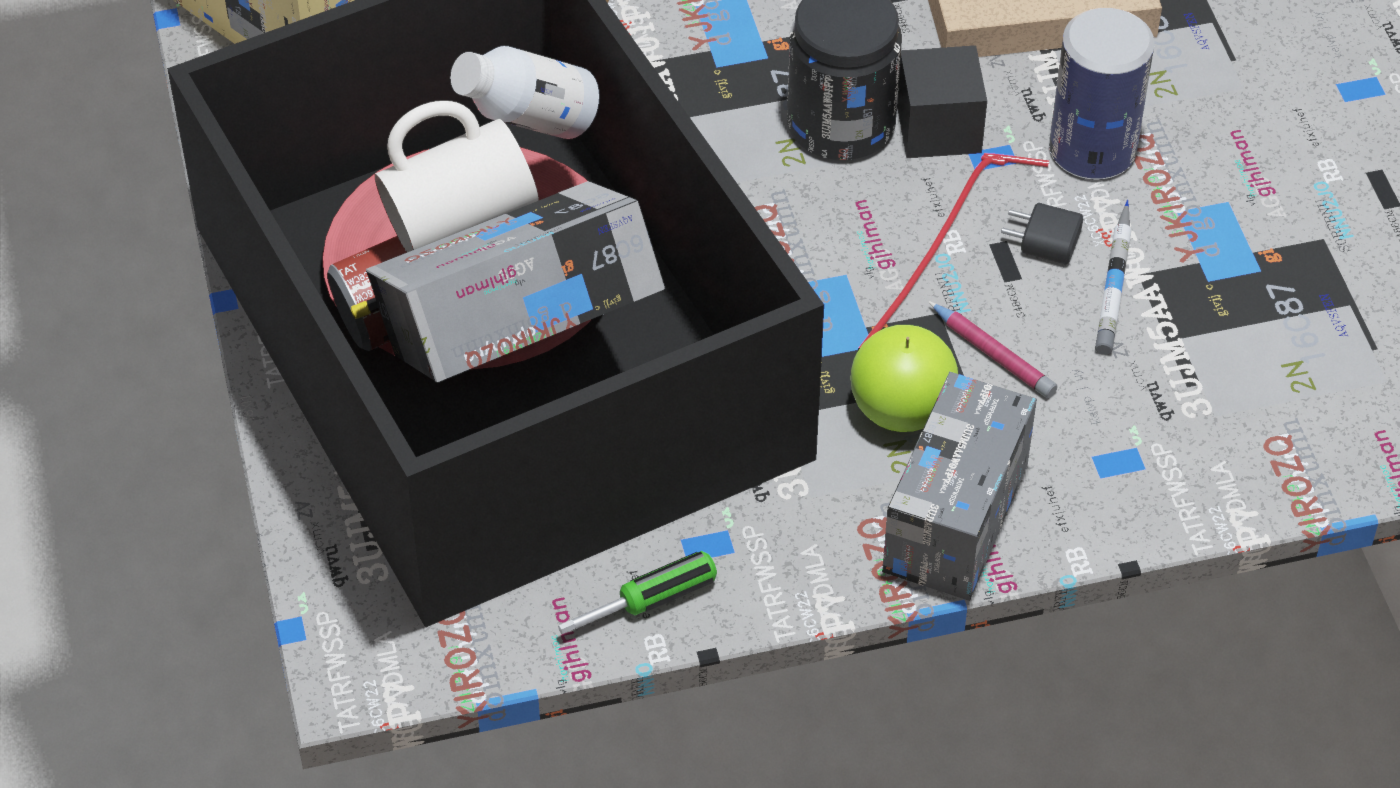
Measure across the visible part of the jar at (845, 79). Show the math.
Actual size ≈ 8.1 cm
Edges: (788, 77), (898, 81)
Apparent size = √((898 - 788)² + (81 - 77)²) = 110 px
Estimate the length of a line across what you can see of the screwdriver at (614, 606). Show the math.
Actual size ≈ 11.3 cm
Edges: (559, 630), (713, 563)
Apparent size = √((713 - 559)² + (630 - 563)²) = 168 px
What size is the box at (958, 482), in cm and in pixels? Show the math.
Actual size ≈ 14.4 cm
Edges: (916, 582), (999, 387)
Apparent size = √((999 - 916)² + (582 - 387)²) = 212 px
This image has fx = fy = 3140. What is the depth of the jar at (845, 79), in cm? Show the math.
Distance = focal length · actual size / apparent size = 3140 · 8.1 / 110 = 231.2 cm
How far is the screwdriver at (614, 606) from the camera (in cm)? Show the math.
Distance = focal length · actual size / apparent size = 3140 · 11.3 / 168 = 211.2 cm
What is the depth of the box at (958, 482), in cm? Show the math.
Distance = focal length · actual size / apparent size = 3140 · 14.4 / 212 = 213.3 cm
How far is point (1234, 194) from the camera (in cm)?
234.0
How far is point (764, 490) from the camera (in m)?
2.17
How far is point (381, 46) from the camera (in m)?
2.26
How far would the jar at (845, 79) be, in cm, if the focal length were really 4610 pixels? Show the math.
Distance = focal length · actual size / apparent size = 4610 · 8.1 / 110 = 339.5 cm
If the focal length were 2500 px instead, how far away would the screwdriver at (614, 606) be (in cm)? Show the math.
Distance = focal length · actual size / apparent size = 2500 · 11.3 / 168 = 168.2 cm
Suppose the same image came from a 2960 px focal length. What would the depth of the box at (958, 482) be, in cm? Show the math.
Distance = focal length · actual size / apparent size = 2960 · 14.4 / 212 = 201.1 cm
